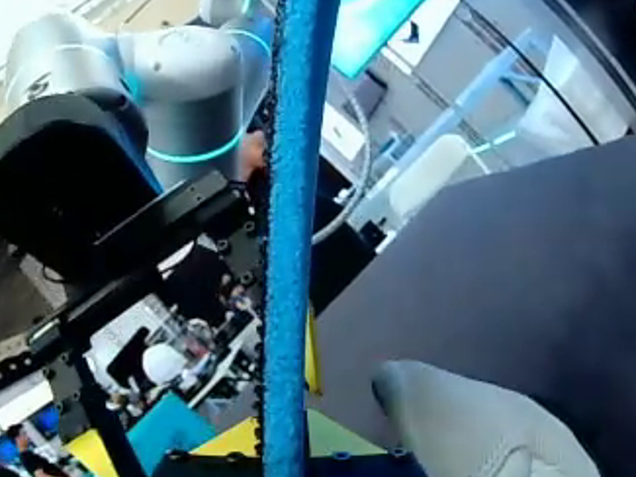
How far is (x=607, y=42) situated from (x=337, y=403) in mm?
1688

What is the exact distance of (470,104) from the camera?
2.090m

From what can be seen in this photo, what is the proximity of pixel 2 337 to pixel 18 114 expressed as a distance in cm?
824.7

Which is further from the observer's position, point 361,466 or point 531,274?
point 531,274

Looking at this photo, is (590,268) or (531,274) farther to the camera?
(531,274)

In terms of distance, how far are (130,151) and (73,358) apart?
4.00 inches

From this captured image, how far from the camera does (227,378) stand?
1.962 meters

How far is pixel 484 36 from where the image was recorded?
3.159 m

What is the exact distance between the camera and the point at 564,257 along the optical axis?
291mm

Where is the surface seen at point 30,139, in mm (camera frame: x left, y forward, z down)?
(106, 124, -38)

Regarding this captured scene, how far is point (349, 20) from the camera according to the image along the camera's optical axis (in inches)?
56.80

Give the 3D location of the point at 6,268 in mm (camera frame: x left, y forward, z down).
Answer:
(5105, 5411, 456)

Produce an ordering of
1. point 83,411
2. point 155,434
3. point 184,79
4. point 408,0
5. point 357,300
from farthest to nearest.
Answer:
point 408,0 → point 357,300 → point 155,434 → point 184,79 → point 83,411

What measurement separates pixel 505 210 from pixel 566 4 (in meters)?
1.358

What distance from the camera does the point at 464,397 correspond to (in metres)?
0.096

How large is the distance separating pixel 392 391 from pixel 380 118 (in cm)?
606.3

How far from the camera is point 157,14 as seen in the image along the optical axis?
4839 millimetres

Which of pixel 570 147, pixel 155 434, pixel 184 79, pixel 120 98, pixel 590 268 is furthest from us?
pixel 570 147

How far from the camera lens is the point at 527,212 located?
419 mm

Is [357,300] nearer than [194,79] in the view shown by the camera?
No

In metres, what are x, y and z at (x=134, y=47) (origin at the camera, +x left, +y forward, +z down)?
(0.146, 0.288, -0.157)

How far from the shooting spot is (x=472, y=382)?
0.341ft

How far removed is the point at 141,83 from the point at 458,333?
34.1 cm
